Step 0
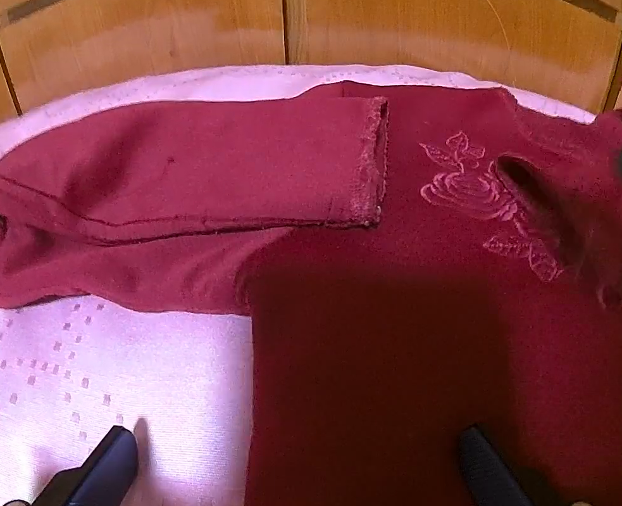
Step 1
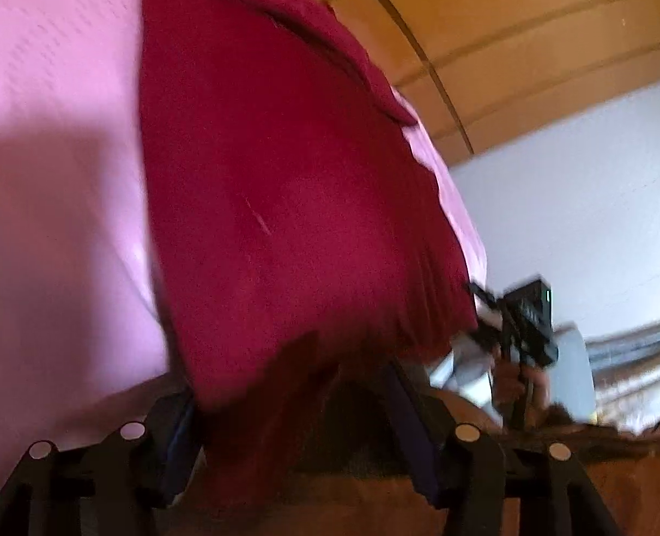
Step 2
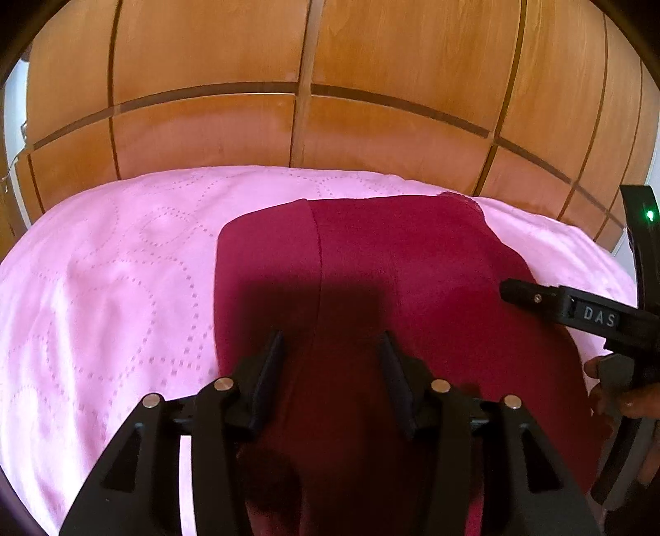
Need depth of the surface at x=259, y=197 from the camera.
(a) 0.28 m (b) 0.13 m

(a)

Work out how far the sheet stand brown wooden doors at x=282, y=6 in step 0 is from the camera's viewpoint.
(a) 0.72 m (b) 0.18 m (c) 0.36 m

(c)

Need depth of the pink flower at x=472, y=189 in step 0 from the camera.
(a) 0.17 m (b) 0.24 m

(a)

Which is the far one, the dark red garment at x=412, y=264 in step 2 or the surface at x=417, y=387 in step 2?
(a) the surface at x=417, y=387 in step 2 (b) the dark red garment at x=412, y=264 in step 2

(b)

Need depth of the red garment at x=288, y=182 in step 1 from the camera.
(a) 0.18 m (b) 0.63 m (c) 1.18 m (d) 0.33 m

(a)

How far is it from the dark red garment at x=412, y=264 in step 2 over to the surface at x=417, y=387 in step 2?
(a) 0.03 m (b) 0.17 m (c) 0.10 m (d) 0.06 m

(c)

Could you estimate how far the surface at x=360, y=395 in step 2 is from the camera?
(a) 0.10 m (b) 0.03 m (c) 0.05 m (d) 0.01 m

(a)

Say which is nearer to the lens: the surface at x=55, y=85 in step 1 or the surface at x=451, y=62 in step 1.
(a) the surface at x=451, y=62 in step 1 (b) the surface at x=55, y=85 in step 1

(b)

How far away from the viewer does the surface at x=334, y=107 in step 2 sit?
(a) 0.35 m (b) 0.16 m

(a)

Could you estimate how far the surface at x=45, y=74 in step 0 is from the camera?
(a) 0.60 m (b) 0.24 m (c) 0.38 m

(c)

